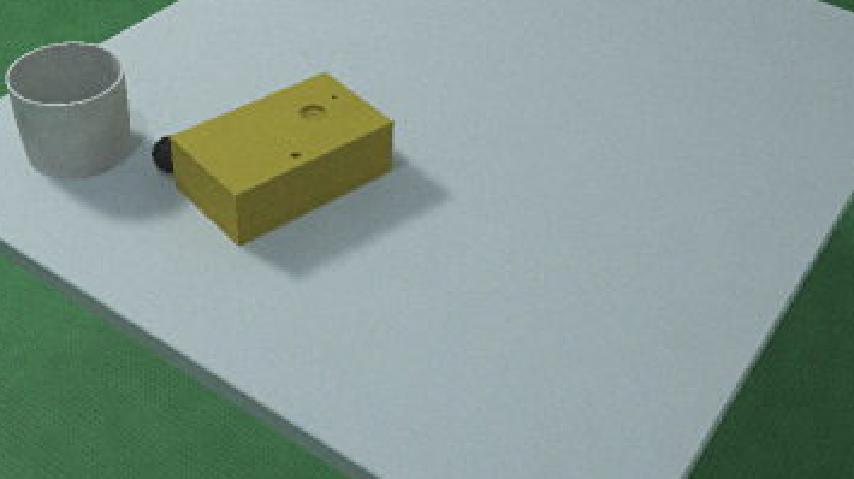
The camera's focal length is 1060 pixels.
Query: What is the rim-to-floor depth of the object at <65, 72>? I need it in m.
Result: 0.098 meters
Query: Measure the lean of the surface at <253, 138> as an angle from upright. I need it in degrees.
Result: 90°
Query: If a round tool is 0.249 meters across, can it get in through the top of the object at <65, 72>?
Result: no
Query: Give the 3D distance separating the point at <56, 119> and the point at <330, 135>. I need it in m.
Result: 0.290 meters
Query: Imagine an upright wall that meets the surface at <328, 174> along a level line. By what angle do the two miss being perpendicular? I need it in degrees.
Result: 90°
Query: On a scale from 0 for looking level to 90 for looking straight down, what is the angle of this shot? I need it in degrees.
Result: 42°
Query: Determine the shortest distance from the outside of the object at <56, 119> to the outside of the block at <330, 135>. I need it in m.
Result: 0.074 meters
